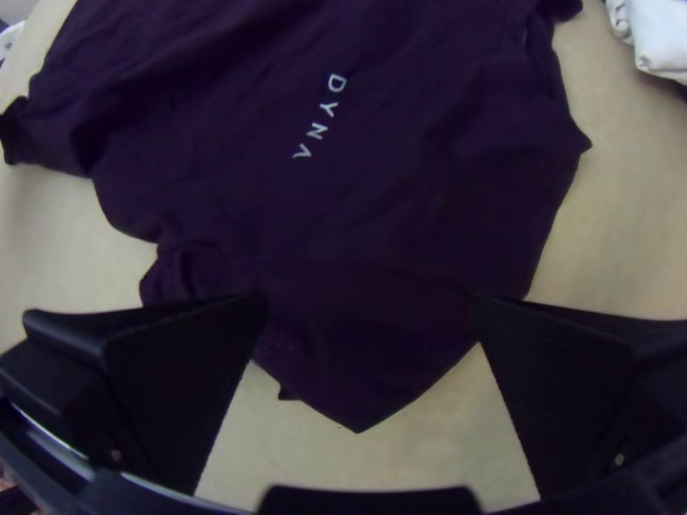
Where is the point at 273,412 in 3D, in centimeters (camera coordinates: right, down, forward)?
(-4.6, 10.0, 19.1)

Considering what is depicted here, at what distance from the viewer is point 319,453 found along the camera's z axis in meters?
0.19

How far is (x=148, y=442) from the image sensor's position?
51 millimetres

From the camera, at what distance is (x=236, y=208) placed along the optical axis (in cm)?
18.4

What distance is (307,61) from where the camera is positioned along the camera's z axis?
18.4 centimetres

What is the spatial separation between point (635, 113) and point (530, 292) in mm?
181

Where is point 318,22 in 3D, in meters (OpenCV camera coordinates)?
(-0.021, -0.161, 0.184)

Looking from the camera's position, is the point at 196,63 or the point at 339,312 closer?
the point at 339,312

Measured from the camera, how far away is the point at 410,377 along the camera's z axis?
0.16m

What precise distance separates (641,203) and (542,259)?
0.10 meters

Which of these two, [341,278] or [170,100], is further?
[170,100]

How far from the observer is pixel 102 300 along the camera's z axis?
0.685 feet

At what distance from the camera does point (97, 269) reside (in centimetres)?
21.0

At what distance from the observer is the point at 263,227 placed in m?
0.18

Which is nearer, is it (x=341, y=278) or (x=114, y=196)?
(x=341, y=278)

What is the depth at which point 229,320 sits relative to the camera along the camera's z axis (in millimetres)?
86

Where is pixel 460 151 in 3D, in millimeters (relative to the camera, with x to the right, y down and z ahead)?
(64, -58, 166)

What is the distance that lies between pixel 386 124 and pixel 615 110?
0.613 ft

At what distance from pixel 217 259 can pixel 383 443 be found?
0.494 feet

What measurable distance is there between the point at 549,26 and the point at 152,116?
316mm

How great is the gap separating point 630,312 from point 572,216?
8.8 cm
